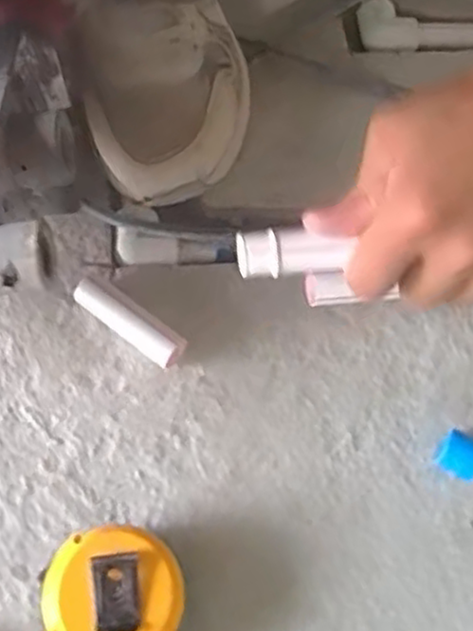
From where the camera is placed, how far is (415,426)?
1.378 ft

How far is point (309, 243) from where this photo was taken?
34.2 centimetres

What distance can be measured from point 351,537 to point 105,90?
0.984ft

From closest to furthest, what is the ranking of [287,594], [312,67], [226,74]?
[287,594]
[226,74]
[312,67]

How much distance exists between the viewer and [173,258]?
1.497ft

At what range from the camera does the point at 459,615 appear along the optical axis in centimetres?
38.3

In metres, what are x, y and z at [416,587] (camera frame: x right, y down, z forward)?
(0.092, 0.139, 0.386)

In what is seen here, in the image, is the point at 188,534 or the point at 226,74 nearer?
the point at 188,534

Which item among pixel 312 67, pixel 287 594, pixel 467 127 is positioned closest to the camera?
pixel 467 127

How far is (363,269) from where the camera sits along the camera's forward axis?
33.4 centimetres

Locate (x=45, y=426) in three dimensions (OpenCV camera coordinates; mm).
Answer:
(-106, 61, 405)

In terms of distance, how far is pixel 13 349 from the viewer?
16.58 inches

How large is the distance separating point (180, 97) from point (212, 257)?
0.10 meters

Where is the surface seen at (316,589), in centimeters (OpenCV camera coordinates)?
(4.0, 13.9, 38.0)

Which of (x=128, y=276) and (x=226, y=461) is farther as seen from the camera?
(x=128, y=276)

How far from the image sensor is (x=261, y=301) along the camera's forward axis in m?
0.45

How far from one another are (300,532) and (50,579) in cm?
13.0

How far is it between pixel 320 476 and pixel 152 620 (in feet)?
0.39

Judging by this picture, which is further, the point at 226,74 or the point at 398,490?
the point at 226,74

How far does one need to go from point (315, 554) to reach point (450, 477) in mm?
88

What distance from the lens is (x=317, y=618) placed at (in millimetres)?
375

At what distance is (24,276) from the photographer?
32.8 cm

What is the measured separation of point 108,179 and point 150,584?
253 mm
